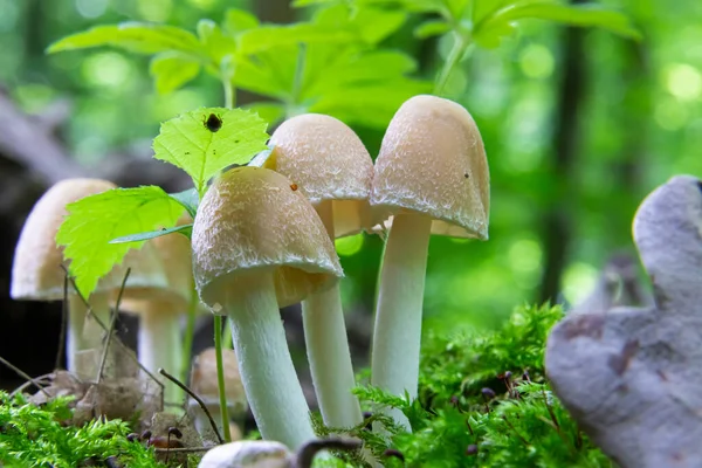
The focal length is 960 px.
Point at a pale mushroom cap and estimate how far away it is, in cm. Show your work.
Location: (260, 238)
Endpoints: (198, 214), (341, 268)
Apparent size = √((341 − 198)² + (268 − 214)²) = 153 px
Physical size ≈ 2.6 cm
Distance from the camera = focal length × physical size ÷ apparent size = 960 × 2.6 ÷ 153 = 16.3 cm
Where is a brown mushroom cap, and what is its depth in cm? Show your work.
Location: (50, 255)
Endpoints: (33, 298), (94, 179)
Apparent size = √((94 − 33)² + (298 − 179)²) = 134 px
Physical size ≈ 2.9 cm
Distance from the camera = focal length × physical size ÷ apparent size = 960 × 2.9 ÷ 134 = 20.8 cm
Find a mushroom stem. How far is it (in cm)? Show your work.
Location: (330, 349)
Endpoints: (318, 206), (337, 426)
Apparent size = √((337 − 318)² + (426 − 206)²) = 221 px
Physical size ≈ 4.2 cm
Distance from the camera = focal length × physical size ÷ apparent size = 960 × 4.2 ÷ 221 = 18.2 cm
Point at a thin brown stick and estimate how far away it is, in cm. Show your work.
Location: (111, 328)
Endpoints: (97, 382), (128, 268)
Apparent size = √((128 − 97)² + (382 − 268)²) = 118 px
Physical size ≈ 2.4 cm
Distance from the camera = focal length × physical size ÷ apparent size = 960 × 2.4 ÷ 118 = 19.5 cm
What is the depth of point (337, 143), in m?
0.176
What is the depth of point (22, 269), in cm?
21.1
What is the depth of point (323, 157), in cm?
17.4
